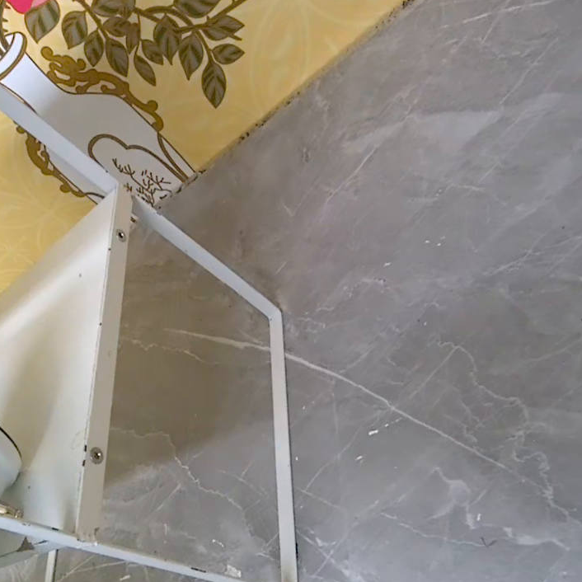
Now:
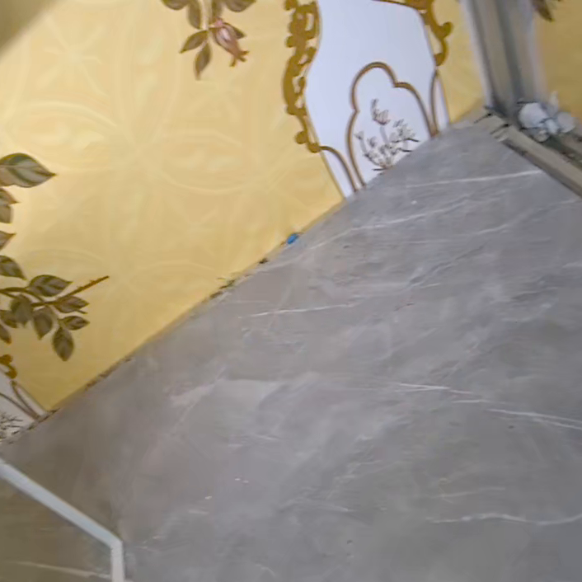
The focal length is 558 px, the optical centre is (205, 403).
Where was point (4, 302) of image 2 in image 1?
[147, 29]
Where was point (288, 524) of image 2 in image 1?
[497, 296]
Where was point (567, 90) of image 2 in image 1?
out of view
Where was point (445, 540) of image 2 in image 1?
out of view
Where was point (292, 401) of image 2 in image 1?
[518, 136]
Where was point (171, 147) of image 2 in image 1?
out of view
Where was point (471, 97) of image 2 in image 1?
out of view
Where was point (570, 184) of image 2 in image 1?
out of view
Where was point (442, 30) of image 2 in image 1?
out of view
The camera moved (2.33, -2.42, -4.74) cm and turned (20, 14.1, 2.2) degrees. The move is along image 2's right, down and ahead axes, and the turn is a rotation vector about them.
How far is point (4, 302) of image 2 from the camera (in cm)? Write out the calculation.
Match in image 1: (147, 29)
Lens distortion: small, but non-square pixels can throw off triangulation
Depth by eye ~ 60.7 cm
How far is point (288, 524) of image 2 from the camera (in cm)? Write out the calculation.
Match in image 1: (497, 296)
Lens distortion: small, but non-square pixels can throw off triangulation
Depth by eye ~ 39.8 cm
